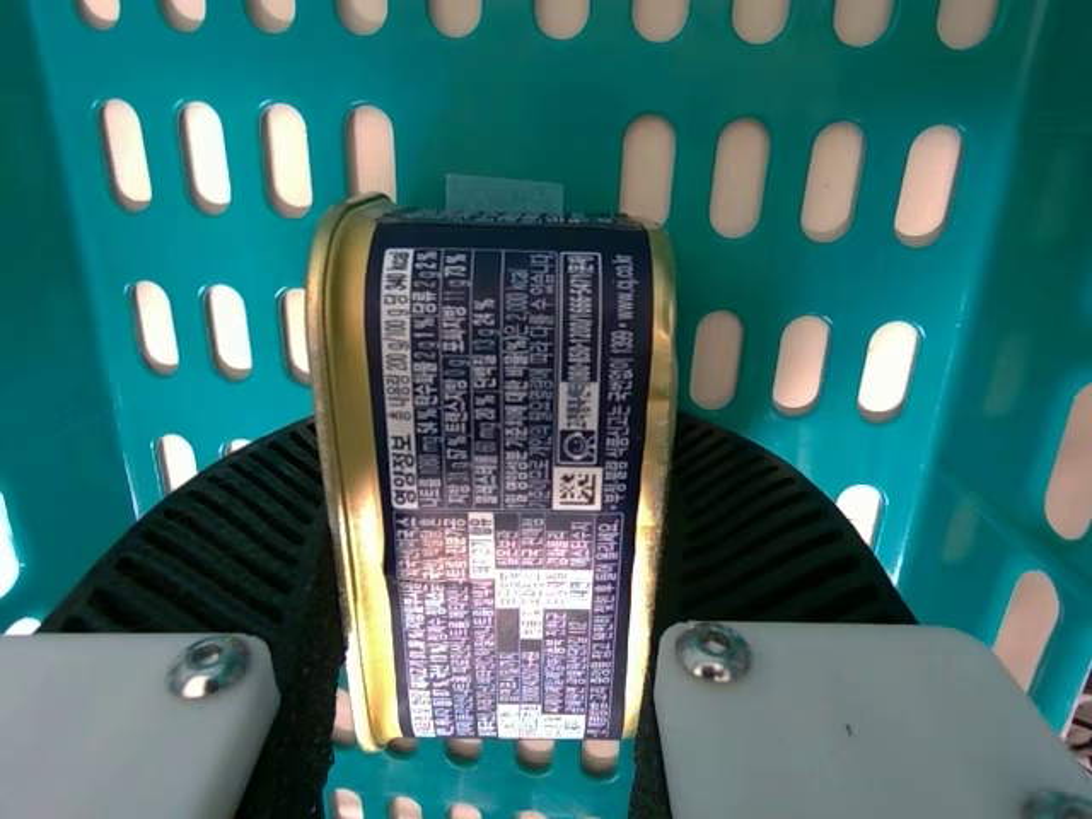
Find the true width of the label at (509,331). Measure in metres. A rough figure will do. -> 0.04
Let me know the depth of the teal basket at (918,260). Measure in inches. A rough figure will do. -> 5
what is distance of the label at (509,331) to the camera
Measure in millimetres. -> 89
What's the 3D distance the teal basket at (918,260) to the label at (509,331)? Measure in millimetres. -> 88
